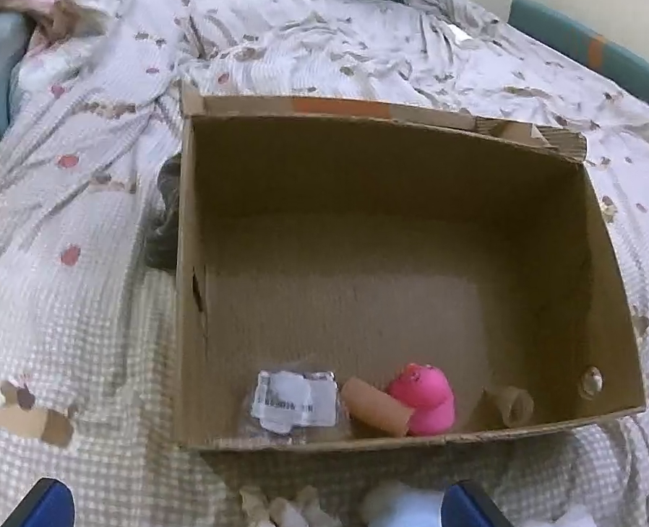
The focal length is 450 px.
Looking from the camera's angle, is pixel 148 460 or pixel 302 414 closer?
pixel 148 460

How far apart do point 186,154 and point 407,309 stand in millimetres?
191

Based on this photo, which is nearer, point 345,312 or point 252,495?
point 252,495

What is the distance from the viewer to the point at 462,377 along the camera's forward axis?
309mm

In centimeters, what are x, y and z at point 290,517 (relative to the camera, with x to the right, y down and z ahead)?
(-1.4, 12.4, 19.3)

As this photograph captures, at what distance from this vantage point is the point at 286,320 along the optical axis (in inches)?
12.07

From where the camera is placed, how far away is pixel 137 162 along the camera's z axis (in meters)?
0.479

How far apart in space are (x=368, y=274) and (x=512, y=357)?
0.433 feet

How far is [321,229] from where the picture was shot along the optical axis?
34.6 cm

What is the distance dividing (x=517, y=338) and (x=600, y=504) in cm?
14.8

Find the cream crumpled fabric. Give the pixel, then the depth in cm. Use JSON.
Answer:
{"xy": [292, 525], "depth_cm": 19.1}

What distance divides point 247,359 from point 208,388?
33mm

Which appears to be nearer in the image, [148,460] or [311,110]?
[148,460]

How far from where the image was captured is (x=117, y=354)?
0.289 m

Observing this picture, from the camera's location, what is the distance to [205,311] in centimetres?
29.8

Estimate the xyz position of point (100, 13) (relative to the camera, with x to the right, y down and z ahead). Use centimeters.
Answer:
(-30.4, -39.2, 52.6)

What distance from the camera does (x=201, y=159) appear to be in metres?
0.275

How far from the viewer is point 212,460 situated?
9.50 inches
